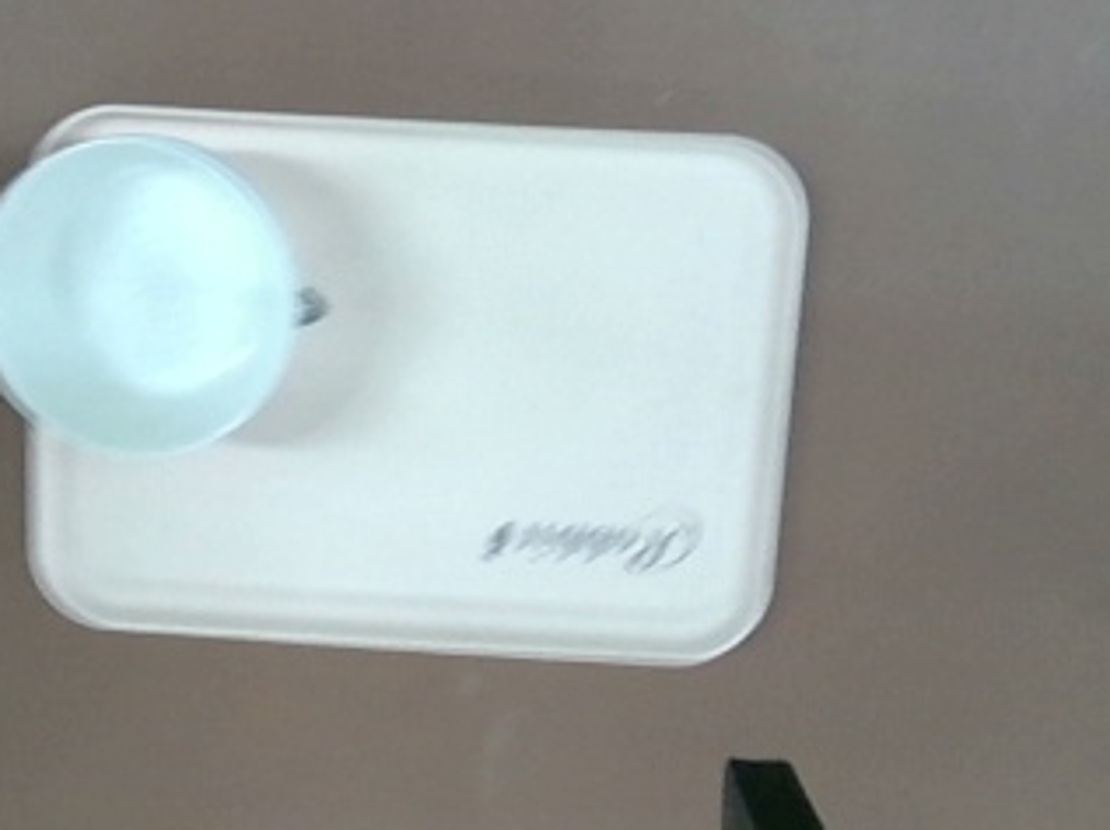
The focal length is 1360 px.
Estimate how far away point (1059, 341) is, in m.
0.545
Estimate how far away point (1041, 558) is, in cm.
56.2
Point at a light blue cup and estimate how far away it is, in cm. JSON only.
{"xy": [134, 306], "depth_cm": 53.4}
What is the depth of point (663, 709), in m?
0.579
